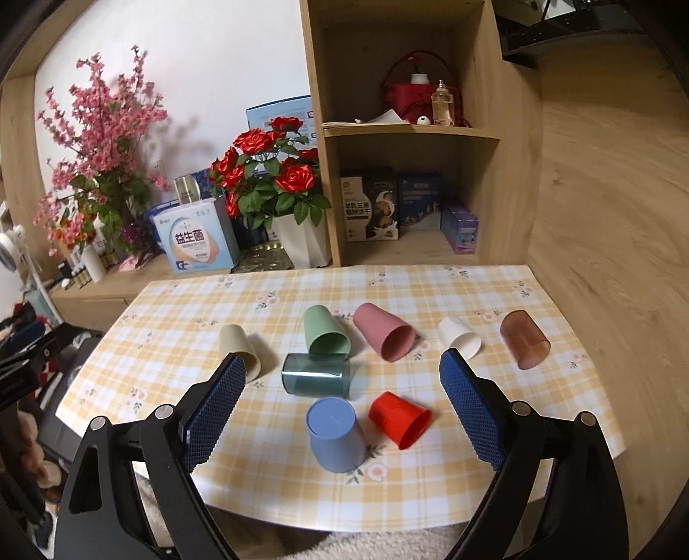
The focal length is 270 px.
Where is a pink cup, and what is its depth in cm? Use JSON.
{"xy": [386, 325], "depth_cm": 41.3}
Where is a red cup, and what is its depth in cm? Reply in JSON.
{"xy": [403, 421], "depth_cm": 28.4}
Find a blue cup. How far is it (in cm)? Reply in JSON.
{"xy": [336, 434], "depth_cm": 23.9}
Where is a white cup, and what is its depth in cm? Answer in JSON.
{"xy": [455, 333], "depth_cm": 39.5}
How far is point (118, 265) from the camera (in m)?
1.085
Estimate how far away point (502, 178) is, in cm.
51.9
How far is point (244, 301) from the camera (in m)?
0.628
